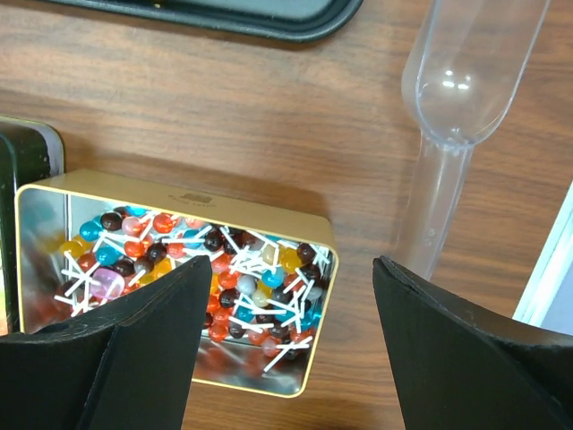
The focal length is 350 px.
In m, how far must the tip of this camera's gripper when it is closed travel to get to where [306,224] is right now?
0.078

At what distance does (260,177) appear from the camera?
0.241 meters

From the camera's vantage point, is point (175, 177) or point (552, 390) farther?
point (175, 177)

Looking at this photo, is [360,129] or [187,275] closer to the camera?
[187,275]

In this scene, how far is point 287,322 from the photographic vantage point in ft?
0.822

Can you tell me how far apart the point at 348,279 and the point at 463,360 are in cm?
19.2

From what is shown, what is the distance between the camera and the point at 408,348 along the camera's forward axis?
0.107 m

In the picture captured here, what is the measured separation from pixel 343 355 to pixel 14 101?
0.977ft

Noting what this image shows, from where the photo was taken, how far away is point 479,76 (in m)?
0.218

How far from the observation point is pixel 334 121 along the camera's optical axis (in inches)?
9.00

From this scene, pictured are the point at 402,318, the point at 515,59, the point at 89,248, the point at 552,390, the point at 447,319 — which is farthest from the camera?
the point at 89,248

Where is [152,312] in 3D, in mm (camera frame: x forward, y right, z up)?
(90, -36, -24)

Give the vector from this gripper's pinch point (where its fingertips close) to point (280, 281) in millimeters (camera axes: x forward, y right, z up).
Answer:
(99, -8, -25)

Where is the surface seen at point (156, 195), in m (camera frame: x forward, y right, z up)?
(0.217, -0.085, 0.015)

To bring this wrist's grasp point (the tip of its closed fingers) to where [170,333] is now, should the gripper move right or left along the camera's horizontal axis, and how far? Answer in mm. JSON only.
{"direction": "left", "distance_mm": 35}

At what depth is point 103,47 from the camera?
21.8cm

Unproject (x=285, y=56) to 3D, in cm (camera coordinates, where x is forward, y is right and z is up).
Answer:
(21.7, -0.5, 10.1)

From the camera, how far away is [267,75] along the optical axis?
221mm

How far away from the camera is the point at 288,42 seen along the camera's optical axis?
0.705 feet

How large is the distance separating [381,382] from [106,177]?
264 millimetres

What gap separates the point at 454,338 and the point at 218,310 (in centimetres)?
20.7

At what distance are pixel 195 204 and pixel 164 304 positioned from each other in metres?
0.125

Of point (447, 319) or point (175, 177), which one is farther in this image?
point (175, 177)

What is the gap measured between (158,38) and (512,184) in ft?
0.822

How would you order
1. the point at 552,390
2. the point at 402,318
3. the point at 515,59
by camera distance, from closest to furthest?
the point at 552,390, the point at 402,318, the point at 515,59

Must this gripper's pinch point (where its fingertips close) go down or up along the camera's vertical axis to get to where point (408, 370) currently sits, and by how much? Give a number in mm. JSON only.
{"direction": "down", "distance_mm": 27}

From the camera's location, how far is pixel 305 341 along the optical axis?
0.248 meters
